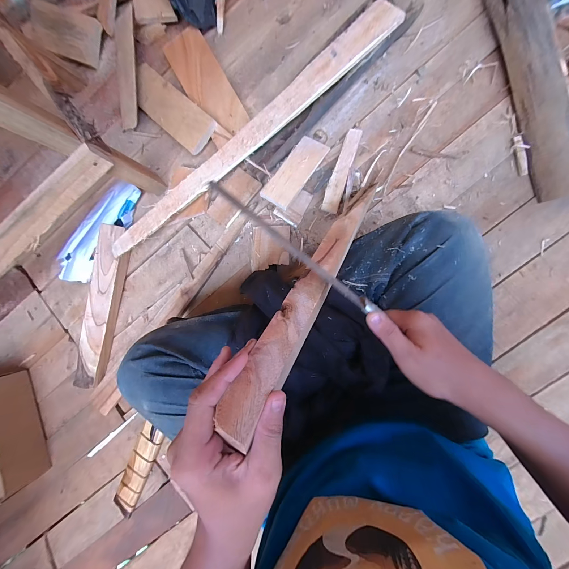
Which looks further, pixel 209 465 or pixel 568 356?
pixel 568 356

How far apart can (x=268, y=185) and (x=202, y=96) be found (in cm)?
28.2

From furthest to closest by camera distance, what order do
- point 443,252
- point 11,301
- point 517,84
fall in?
point 11,301 → point 517,84 → point 443,252

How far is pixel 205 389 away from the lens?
0.168 m

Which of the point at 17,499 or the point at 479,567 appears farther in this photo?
the point at 17,499

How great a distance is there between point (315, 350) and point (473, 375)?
189mm

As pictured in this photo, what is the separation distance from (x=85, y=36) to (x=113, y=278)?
56.5cm

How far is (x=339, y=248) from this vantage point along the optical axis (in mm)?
300

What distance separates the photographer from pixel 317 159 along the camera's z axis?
50.8 cm

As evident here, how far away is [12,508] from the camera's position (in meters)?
0.668

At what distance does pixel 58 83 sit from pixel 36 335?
1.881 feet

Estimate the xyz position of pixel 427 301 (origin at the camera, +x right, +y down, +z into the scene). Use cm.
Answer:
(18.8, 2.2, 32.7)

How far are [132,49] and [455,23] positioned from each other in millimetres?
684

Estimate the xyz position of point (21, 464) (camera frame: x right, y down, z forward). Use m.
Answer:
(-0.624, 0.426, 0.591)

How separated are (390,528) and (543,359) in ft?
1.632

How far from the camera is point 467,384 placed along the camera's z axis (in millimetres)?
219

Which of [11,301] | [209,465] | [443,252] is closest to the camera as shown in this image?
[209,465]

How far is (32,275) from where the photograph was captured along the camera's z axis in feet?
2.106

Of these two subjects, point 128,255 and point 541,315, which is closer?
point 541,315

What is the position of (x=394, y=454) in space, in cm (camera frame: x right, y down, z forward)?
(12.6, 19.5, 28.6)

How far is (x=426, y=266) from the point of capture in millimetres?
328

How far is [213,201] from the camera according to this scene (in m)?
0.568

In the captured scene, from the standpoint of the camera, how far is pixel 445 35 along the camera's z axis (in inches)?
19.80
